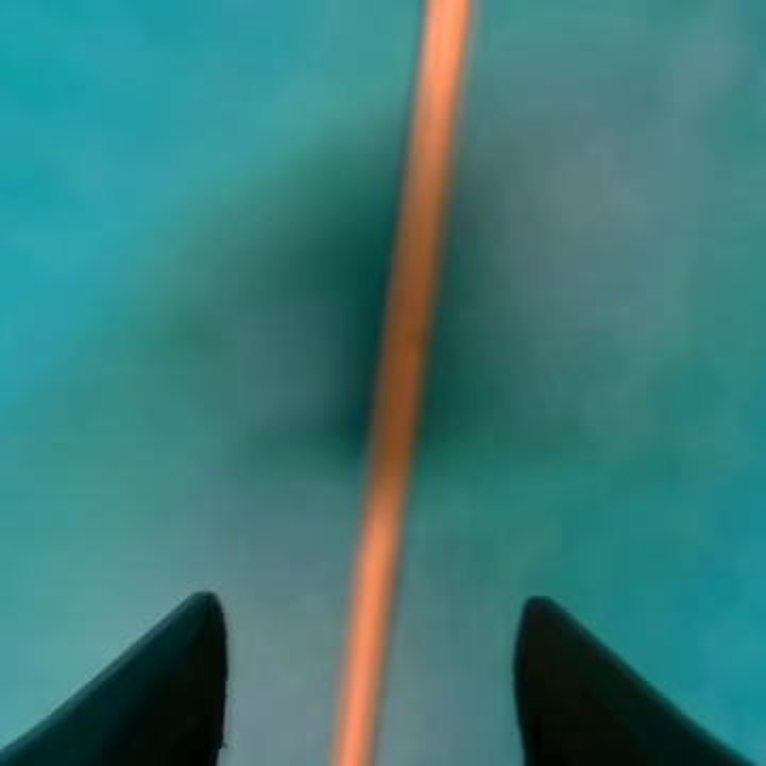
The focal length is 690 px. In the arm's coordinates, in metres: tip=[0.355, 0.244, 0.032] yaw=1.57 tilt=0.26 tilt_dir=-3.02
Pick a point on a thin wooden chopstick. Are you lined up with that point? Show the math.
Thin wooden chopstick: pixel (396, 384)
Going straight down, the gripper lands at: (373, 540)
Gap right in the picture: about 0.004 m
Gap up in the picture: about 0.029 m
Picture right, in the arm's axes = (cos(yaw), sin(yaw)) = (cos(1.57), sin(1.57)) = (0.001, 1.000)
Picture up, in the arm's axes = (-sin(yaw), cos(yaw)) = (-1.000, 0.001)
Move = gap right * picture right + gap up * picture up = 0.004 * (0.001, 1.000) + 0.029 * (-1.000, 0.001) = (-0.029, 0.004) m
Target = tip + move = (0.355, 0.244) + (-0.029, 0.004) = (0.326, 0.248) m
Length of the move = sqrt((-0.029)^2 + 0.004^2) = 0.029 m
Lined up (within 0.02 m)? 0.029 >= 0.02, so no
